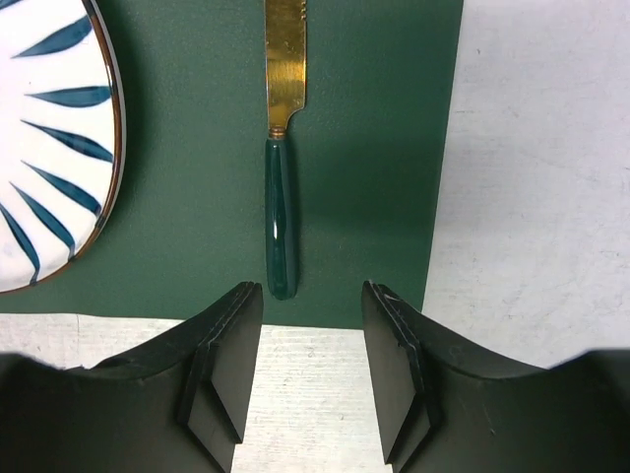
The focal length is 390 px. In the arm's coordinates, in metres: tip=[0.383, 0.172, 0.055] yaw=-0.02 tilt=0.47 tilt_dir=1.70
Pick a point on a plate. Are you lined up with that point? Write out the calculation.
Plate: at (50, 138)
Spot straight below the gripper: (313, 236)
Offset right in the picture ≈ -0.122 m
Offset up in the picture ≈ 0.046 m
Picture right, in the arm's axes = (cos(yaw), sin(yaw)) = (cos(-0.02), sin(-0.02)) = (1.000, -0.020)
Picture up, in the arm's axes = (-sin(yaw), cos(yaw)) = (0.020, 1.000)
Move = offset right × picture right + offset up × picture up = -0.122 × (1.000, -0.020) + 0.046 × (0.020, 1.000) = (-0.121, 0.048) m
Target = tip + move = (0.383, 0.172) + (-0.121, 0.048) = (0.262, 0.220) m
Length of the move = √((-0.121)² + 0.048²) = 0.130 m
Lined up (within 0.02 m)? 0.130 ≥ 0.02, so no
